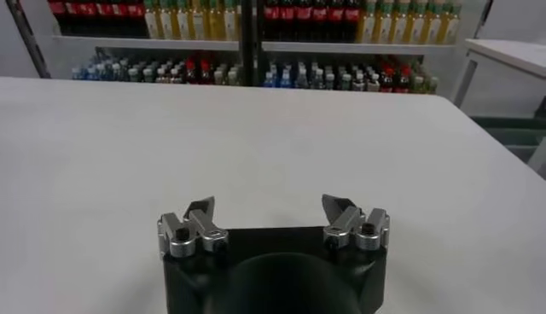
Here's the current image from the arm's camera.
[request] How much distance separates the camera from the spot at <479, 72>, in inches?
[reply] Its depth is about 77.8 in.
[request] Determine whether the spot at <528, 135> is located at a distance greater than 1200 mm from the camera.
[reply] yes
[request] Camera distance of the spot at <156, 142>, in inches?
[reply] Somewhere near 16.5 in.
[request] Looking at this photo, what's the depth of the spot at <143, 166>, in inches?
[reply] It's about 14.5 in away.
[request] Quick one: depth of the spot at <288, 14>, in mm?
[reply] The spot at <288, 14> sits about 1257 mm away.
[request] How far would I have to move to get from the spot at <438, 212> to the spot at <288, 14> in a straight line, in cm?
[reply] 119.3 cm or so.
